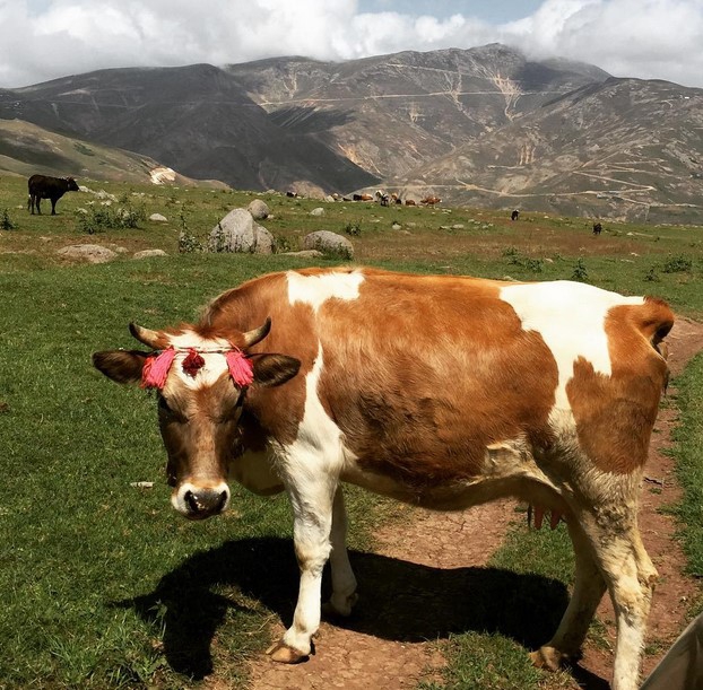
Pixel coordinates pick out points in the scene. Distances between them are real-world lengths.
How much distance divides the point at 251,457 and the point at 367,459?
1138 millimetres

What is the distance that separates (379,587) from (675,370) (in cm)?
1260

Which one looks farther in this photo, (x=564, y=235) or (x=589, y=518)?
(x=564, y=235)

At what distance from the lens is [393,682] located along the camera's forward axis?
19.0 ft

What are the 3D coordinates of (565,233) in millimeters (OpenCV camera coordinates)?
(17707, -9251, 52875)

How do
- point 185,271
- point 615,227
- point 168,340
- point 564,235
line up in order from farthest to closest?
point 615,227
point 564,235
point 185,271
point 168,340

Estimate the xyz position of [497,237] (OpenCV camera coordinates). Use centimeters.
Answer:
(1046, -767, 4569)

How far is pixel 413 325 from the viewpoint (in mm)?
5555

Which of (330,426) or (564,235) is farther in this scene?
(564,235)

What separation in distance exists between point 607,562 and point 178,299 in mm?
14802

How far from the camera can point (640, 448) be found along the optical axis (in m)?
5.42

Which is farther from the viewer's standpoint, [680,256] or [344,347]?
[680,256]

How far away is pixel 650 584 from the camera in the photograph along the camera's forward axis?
18.1 ft

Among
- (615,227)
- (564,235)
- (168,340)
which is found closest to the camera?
(168,340)

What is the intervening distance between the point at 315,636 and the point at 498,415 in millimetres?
2992

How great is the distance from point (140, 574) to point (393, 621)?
271 centimetres

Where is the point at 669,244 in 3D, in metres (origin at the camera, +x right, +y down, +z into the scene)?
(25.53, -8.07, 51.31)

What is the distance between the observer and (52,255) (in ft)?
79.9

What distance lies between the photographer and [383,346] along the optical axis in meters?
5.50

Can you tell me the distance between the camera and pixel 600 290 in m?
6.01

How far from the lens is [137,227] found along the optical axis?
32875mm

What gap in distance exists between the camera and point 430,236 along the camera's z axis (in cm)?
4272

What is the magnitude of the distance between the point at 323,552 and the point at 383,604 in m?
1.67
